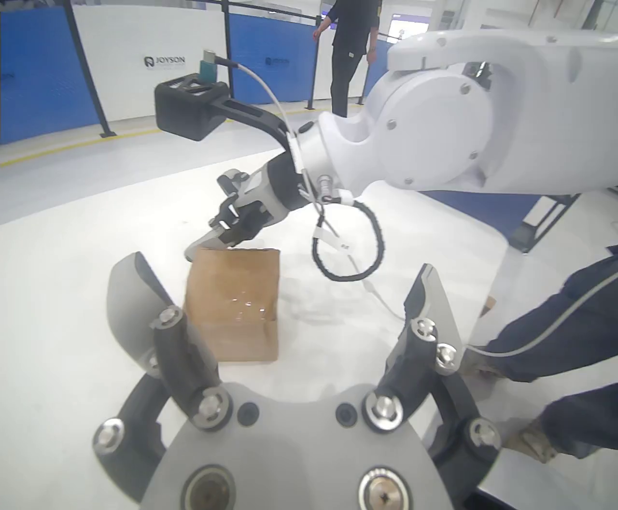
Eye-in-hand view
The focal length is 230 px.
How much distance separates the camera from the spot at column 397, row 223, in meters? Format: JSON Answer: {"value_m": 0.45}
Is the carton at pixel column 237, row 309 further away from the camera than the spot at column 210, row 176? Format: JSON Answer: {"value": false}
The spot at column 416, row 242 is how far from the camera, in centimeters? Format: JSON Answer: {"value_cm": 41}
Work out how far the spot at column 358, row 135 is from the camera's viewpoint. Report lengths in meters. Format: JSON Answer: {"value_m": 0.18}
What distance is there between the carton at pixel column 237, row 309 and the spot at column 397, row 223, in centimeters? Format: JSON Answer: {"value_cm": 37}
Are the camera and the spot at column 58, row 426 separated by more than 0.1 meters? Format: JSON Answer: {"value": true}
